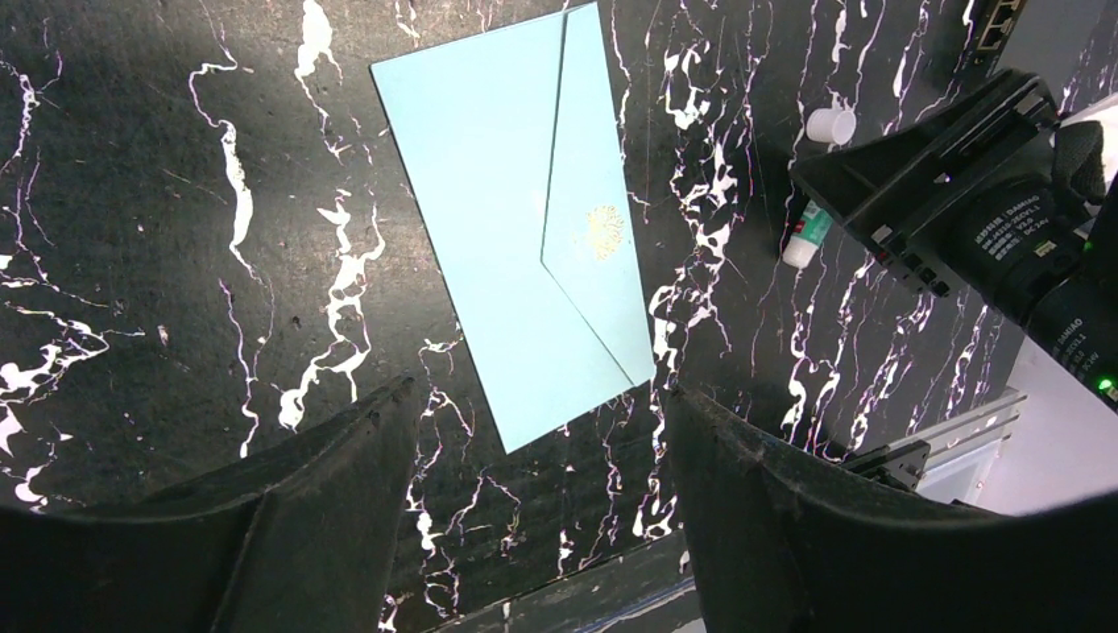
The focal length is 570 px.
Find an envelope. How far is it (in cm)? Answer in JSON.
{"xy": [528, 238], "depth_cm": 29.3}
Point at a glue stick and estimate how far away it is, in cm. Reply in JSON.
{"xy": [807, 235], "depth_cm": 37.6}
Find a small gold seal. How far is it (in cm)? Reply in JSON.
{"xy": [604, 230], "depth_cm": 31.3}
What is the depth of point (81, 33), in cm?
18.8
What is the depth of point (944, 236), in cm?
28.5
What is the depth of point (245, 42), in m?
0.209
